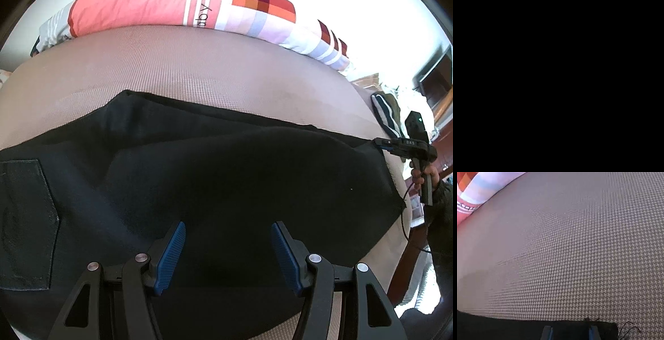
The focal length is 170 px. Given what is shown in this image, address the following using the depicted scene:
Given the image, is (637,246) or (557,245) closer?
(637,246)

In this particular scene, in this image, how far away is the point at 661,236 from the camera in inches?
3.92

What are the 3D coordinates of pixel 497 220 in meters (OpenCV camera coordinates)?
(-0.120, -0.073, 0.298)

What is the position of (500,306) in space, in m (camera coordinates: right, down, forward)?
(-0.067, 0.053, 0.170)

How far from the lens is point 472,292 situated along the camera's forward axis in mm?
233

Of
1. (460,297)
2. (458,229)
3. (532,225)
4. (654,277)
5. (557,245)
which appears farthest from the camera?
(458,229)

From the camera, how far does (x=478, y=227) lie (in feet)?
1.193

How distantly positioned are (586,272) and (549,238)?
66mm

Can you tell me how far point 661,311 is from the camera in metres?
0.079

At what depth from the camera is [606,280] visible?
11.0 centimetres

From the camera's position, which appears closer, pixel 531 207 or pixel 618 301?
pixel 618 301

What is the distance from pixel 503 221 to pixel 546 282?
0.583ft

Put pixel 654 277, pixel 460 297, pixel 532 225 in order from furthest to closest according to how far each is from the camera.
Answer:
pixel 460 297
pixel 532 225
pixel 654 277

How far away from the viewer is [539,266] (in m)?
0.159

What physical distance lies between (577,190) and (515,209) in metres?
0.121

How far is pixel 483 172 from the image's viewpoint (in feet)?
1.028

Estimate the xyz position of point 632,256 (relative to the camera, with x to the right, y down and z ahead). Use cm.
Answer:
(4.9, -0.1, 10.6)

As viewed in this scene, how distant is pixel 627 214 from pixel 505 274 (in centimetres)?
14.7

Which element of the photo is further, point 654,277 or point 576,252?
point 576,252

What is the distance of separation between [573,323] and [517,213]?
0.198 meters

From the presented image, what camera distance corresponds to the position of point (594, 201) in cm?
16.0

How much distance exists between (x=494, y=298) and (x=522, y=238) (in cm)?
8.1

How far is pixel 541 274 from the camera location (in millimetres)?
152
